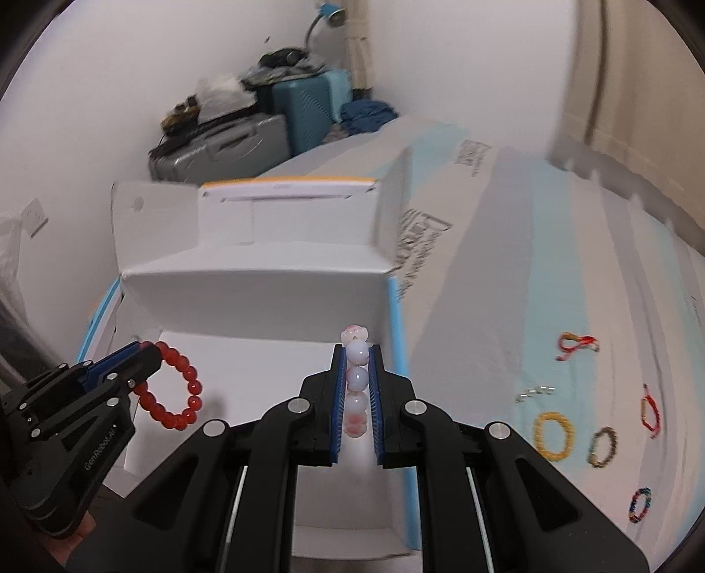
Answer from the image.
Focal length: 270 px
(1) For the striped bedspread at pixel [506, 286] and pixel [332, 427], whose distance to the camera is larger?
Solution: The striped bedspread at pixel [506, 286]
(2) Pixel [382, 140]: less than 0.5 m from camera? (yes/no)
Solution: No
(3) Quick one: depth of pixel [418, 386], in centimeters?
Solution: Approximately 29 cm
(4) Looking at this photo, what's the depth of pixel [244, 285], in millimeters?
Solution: Approximately 262 mm
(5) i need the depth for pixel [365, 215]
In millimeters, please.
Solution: Approximately 460 mm
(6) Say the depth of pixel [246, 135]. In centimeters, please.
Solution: Approximately 70 cm
